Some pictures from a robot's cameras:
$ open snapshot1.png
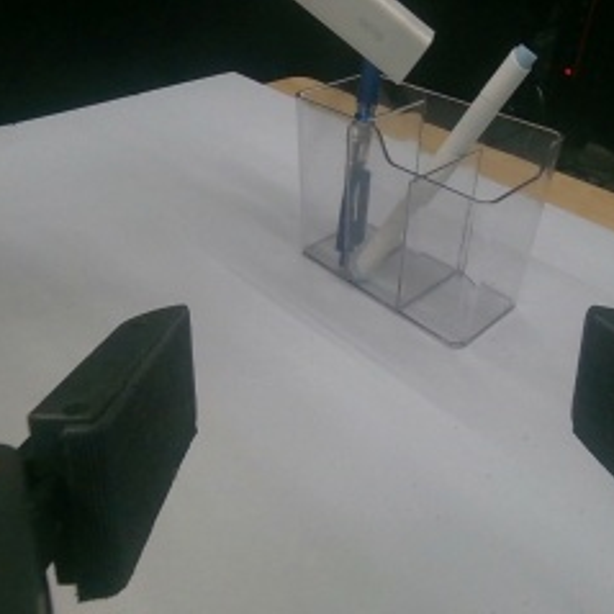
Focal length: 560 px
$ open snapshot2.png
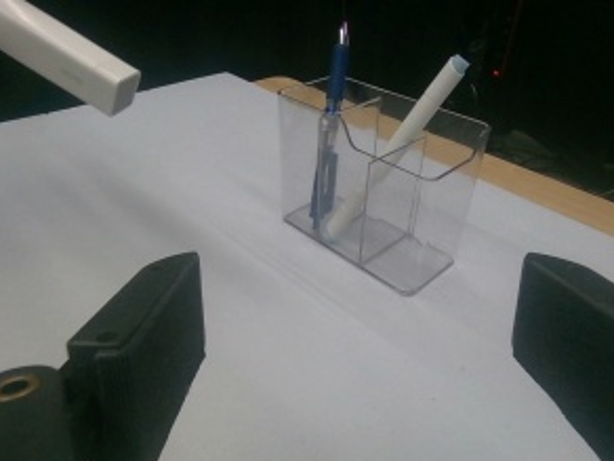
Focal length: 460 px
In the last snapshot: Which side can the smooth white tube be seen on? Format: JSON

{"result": "right"}

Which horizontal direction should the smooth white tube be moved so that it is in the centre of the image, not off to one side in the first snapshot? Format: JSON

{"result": "left"}

